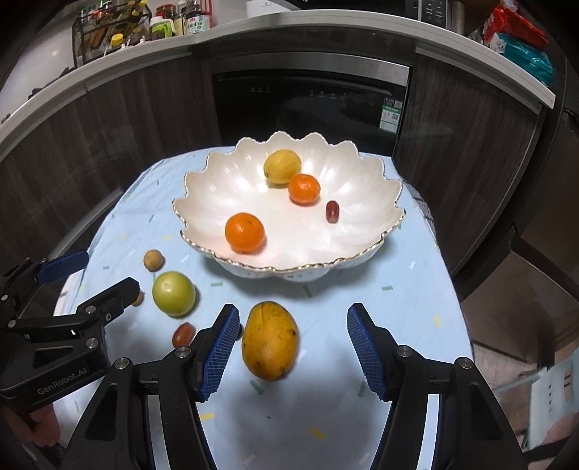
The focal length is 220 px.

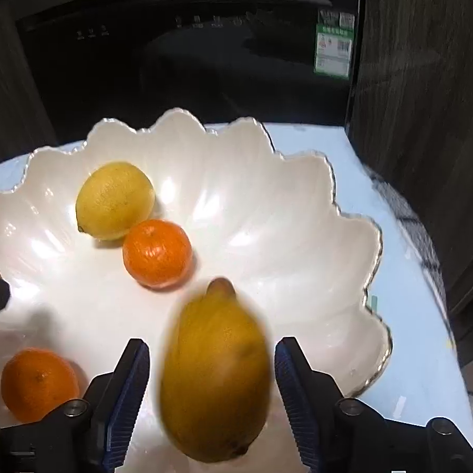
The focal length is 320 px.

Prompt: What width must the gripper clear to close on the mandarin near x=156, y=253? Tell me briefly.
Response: 44 mm wide.

